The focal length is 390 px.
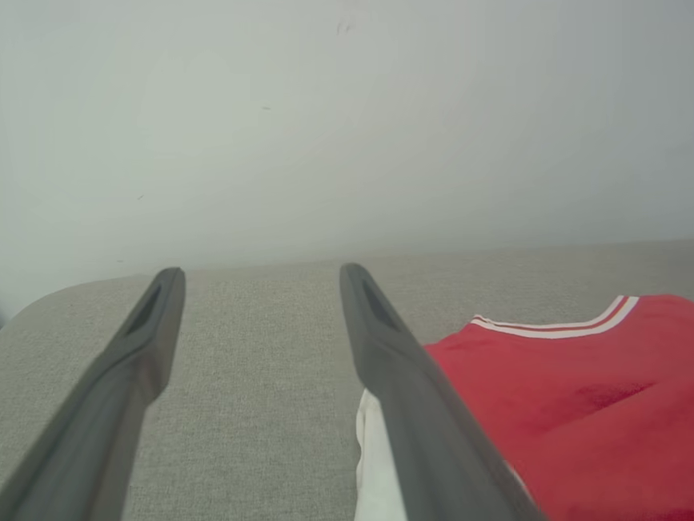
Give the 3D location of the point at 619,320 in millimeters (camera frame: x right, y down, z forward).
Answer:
(232, 51, 373)

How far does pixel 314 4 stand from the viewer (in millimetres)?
476

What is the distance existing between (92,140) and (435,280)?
1.616 feet

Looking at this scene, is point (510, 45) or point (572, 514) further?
point (510, 45)

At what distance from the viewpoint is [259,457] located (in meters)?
0.245

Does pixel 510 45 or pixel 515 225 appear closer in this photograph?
pixel 510 45

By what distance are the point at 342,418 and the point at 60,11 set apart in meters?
0.562

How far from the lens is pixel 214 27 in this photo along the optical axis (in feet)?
1.528

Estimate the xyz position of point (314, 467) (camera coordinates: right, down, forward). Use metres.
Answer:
(-0.020, 0.127, 0.243)

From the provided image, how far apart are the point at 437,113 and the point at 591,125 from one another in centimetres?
23.5

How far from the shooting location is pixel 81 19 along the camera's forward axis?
1.402ft

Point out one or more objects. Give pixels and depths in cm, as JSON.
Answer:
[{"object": "garment", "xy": [612, 405], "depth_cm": 27.0}, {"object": "pale wall", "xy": [283, 109], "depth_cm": 53.2}]

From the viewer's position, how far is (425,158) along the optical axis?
23.76 inches

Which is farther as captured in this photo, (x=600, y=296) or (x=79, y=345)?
(x=600, y=296)

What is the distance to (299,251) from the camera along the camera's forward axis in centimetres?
64.5

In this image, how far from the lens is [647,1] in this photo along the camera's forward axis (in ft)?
1.804

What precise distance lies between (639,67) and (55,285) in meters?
0.959

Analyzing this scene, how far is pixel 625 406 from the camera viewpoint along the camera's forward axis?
0.265 metres
